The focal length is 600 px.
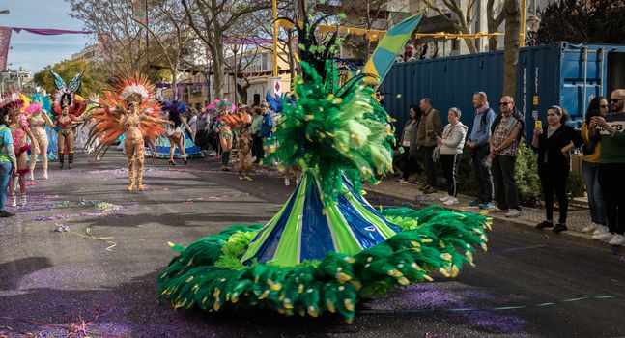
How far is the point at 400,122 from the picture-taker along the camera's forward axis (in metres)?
15.6

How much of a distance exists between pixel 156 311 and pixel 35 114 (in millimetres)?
11329

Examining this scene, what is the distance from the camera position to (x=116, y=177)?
615 inches

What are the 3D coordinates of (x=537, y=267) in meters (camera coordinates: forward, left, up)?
(6.20, -2.32, -1.02)

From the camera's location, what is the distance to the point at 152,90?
12.3 meters

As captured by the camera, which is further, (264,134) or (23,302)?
(264,134)

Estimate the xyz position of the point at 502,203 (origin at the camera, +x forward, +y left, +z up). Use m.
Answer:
(9.42, -2.98, -0.54)

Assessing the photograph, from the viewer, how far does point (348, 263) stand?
399 cm

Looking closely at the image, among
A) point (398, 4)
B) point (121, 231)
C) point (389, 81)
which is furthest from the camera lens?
point (398, 4)

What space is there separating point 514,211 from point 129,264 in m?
5.61

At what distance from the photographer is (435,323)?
14.6 ft

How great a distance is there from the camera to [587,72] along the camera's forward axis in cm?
1160

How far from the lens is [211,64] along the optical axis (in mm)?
49594

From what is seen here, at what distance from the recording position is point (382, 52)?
616 centimetres

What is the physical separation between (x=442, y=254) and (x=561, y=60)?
8.51 metres

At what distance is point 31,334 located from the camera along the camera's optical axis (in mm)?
4320

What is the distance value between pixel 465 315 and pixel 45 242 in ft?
17.6

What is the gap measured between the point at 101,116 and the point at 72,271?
19.6ft

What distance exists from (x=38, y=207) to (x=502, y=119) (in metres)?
7.92

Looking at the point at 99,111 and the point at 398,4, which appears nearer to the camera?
the point at 99,111

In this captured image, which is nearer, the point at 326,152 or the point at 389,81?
the point at 326,152

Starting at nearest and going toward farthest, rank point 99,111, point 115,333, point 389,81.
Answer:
point 115,333
point 99,111
point 389,81

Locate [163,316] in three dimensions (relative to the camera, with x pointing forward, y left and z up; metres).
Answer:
(4.69, 1.16, -1.15)
